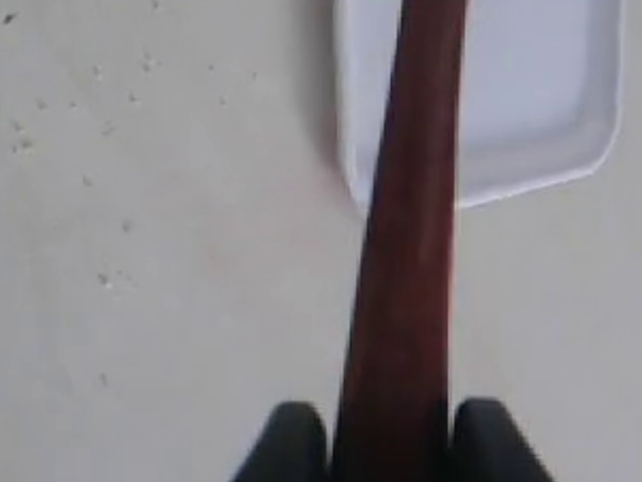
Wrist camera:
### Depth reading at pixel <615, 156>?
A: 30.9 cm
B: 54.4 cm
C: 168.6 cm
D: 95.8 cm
B: 54.4 cm

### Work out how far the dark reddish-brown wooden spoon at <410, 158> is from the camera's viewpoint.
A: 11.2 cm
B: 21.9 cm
A: 11.2 cm

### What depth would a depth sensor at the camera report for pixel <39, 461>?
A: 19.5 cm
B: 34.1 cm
B: 34.1 cm

